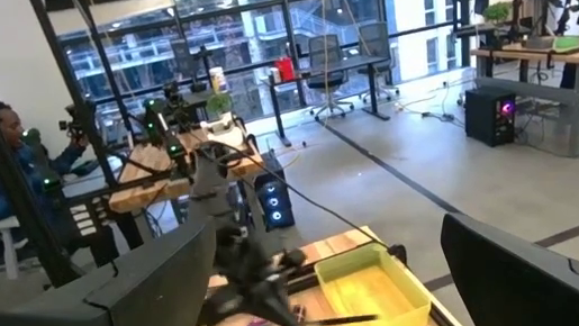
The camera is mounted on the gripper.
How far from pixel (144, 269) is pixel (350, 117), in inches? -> ~204.3 inches
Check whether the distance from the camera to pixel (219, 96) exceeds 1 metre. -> yes
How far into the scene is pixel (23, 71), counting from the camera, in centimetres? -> ~350.7 centimetres
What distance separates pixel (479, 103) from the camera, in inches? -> ~135.5 inches
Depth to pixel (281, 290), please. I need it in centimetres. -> ~52.2 centimetres
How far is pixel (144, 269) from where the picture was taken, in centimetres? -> ~7.2 centimetres
